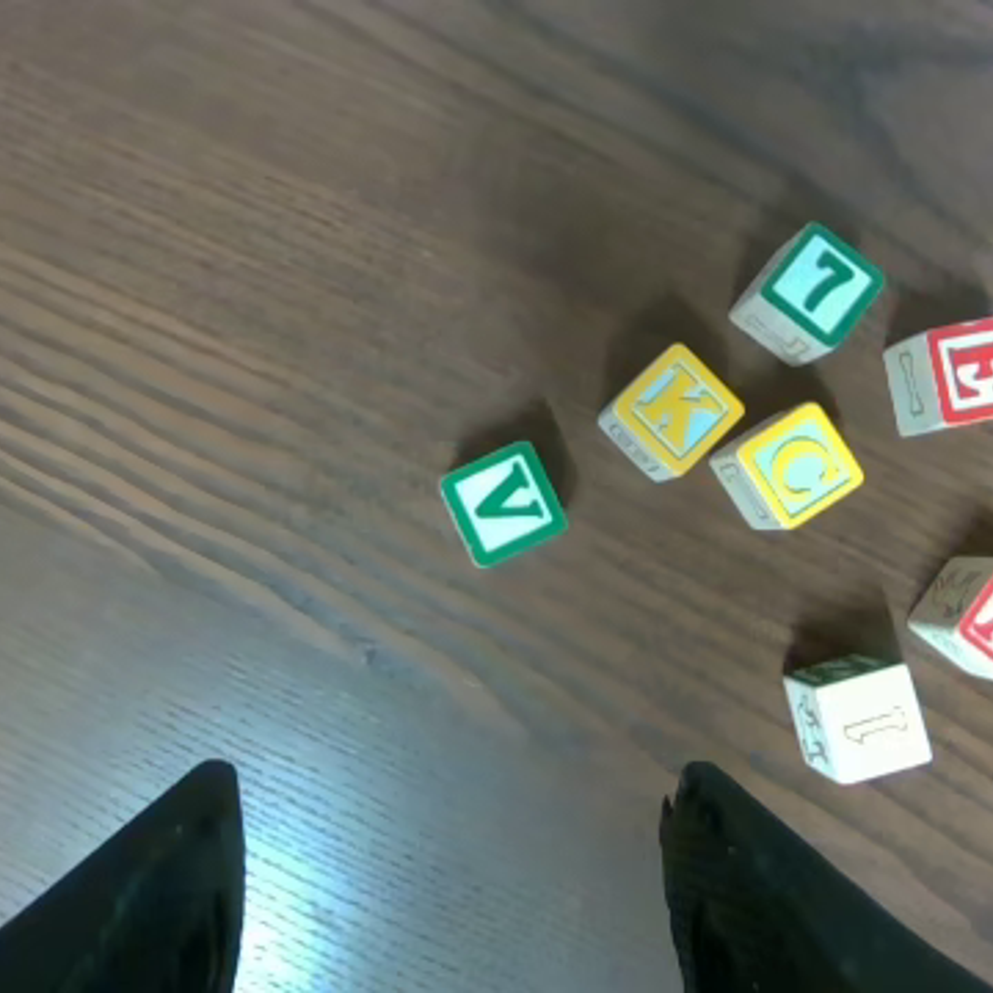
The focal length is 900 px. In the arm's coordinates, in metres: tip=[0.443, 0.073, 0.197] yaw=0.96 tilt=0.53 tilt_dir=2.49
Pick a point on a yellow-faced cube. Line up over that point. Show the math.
Yellow-faced cube: pixel (671, 415)
Going straight down, the gripper lands at: (428, 647)
Error right in the picture ≈ 0.072 m
Error up in the picture ≈ 0.073 m
Picture right, in the arm's axes = (cos(yaw), sin(yaw)) = (cos(0.96), sin(0.96)) = (0.574, 0.819)
Picture up, in the arm's axes = (-sin(yaw), cos(yaw)) = (-0.819, 0.574)
Move = error right × picture right + error up × picture up = 0.072 × (0.574, 0.819) + 0.073 × (-0.819, 0.574) = (-0.018, 0.101) m
Target = tip + move = (0.443, 0.073) + (-0.018, 0.101) = (0.425, 0.174) m
Length of the move = √((-0.018)² + 0.101²) = 0.103 m
Already lined up (within 0.02 m)? 0.103 ≥ 0.02, so no
